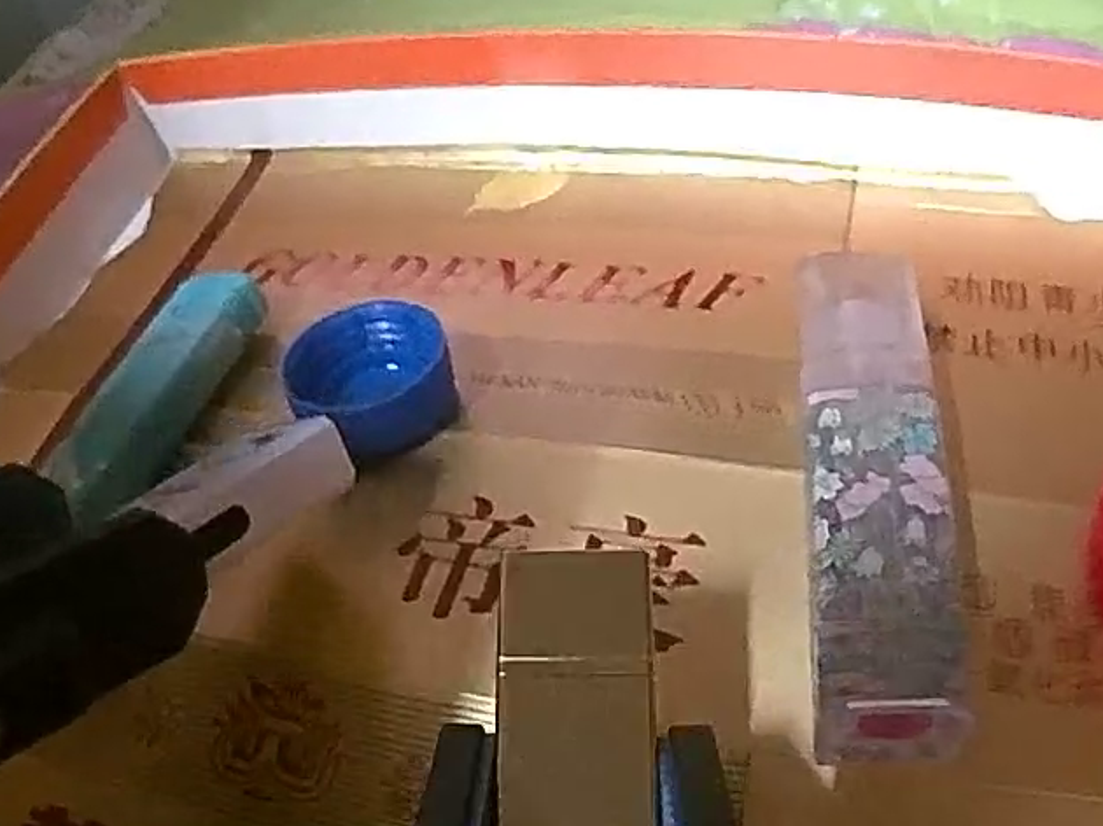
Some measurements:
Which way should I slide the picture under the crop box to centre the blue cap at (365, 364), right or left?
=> Right.
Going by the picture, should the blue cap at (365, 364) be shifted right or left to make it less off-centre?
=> Right.
